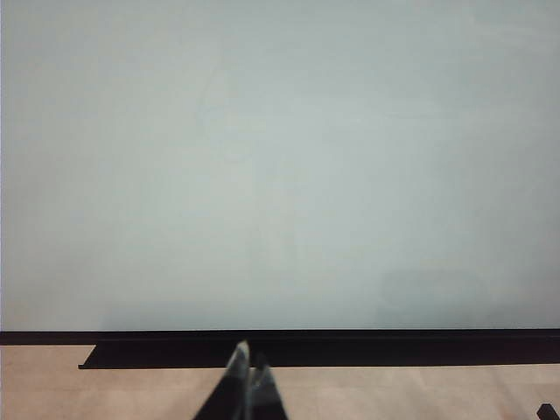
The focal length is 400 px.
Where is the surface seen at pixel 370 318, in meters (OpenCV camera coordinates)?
(0.123, 0.158, 0.587)

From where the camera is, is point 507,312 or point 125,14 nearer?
point 125,14

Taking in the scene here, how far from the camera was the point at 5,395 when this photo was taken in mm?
474

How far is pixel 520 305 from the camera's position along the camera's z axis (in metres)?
0.59

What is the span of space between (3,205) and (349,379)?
1.587 ft

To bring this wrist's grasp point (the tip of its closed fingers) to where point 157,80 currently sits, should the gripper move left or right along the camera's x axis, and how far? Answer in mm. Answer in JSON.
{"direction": "left", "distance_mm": 134}

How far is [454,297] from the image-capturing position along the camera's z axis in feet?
1.90

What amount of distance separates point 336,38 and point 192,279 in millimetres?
356

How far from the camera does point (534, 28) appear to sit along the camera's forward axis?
1.437 ft

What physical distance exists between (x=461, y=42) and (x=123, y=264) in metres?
0.49

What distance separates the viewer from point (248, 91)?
1.474 feet

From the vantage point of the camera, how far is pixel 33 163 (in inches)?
18.58

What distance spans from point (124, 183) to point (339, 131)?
267 mm

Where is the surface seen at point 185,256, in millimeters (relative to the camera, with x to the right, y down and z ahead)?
(-137, 61, 532)

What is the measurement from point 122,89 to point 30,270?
11.03 inches

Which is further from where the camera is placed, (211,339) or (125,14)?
(211,339)

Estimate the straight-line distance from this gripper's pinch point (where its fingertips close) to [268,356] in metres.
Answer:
0.47

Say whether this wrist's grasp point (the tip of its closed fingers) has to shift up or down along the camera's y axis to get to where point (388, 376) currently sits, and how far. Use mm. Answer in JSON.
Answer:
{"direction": "down", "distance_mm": 175}

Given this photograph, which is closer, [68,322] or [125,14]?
[125,14]

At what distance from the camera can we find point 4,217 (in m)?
0.50

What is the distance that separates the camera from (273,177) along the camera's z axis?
1.611ft

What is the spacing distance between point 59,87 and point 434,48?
16.38 inches

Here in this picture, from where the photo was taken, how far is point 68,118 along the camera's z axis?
453mm

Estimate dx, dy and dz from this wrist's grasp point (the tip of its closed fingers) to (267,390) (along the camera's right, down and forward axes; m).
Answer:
(0.005, -0.002, -0.015)

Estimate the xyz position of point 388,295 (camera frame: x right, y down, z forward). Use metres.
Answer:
(0.145, 0.121, 0.572)
